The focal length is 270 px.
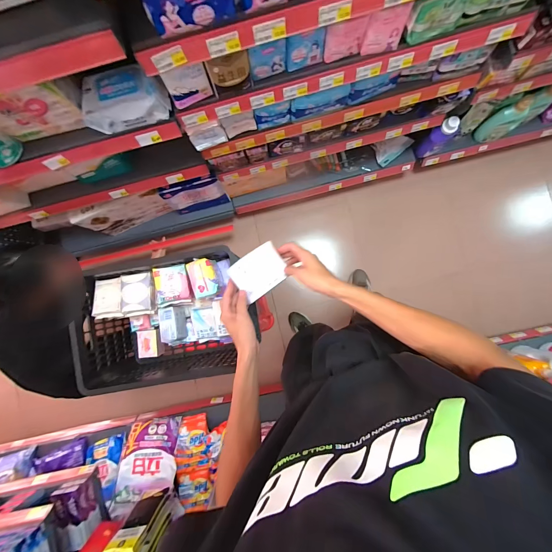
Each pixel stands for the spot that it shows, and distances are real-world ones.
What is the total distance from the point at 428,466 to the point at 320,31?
0.769 m

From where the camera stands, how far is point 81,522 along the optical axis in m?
0.970

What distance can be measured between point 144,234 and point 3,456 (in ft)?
4.593

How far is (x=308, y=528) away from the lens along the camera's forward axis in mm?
215

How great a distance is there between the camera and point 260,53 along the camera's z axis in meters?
0.567

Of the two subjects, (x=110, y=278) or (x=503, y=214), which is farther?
(x=503, y=214)

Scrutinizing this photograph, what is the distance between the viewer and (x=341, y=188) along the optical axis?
133.7 cm

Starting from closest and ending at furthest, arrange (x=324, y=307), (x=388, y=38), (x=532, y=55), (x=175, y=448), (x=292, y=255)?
1. (x=292, y=255)
2. (x=388, y=38)
3. (x=532, y=55)
4. (x=175, y=448)
5. (x=324, y=307)

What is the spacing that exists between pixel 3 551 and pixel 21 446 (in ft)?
3.124

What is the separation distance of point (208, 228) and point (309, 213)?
0.556 meters

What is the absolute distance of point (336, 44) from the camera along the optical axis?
605mm

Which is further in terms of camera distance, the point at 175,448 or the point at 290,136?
the point at 175,448

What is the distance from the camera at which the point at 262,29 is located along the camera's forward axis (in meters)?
0.498

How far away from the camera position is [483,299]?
1.759m

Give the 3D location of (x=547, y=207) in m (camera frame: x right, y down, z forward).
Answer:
(1.449, -0.367, 1.434)

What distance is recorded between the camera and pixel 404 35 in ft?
1.998

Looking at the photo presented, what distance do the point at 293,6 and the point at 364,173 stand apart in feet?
2.883

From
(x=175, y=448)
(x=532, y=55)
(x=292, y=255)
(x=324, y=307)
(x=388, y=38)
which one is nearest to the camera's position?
(x=292, y=255)

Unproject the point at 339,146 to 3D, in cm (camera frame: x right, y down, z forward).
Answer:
(24.8, -50.4, 104.4)

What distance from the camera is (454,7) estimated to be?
0.571 m

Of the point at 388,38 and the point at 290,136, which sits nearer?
the point at 388,38

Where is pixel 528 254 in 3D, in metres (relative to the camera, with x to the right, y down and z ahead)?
(1.465, -0.122, 1.559)

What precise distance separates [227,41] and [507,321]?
6.818ft
